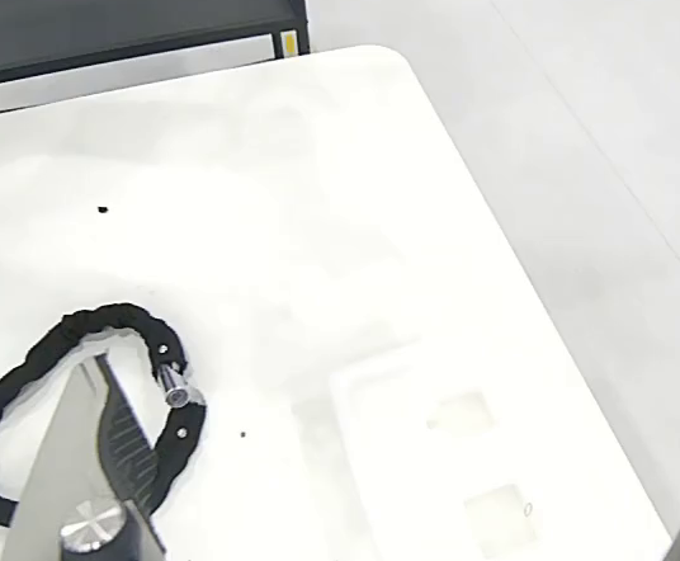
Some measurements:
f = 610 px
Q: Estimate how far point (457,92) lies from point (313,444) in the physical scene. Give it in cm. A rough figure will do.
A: 142 centimetres
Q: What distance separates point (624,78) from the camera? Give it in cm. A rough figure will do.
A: 173 centimetres
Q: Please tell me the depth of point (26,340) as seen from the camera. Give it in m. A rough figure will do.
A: 0.59 metres
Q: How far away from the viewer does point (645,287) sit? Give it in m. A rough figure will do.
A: 1.31 metres
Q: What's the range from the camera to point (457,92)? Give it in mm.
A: 1721 millimetres
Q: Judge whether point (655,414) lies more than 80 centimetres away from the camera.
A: yes
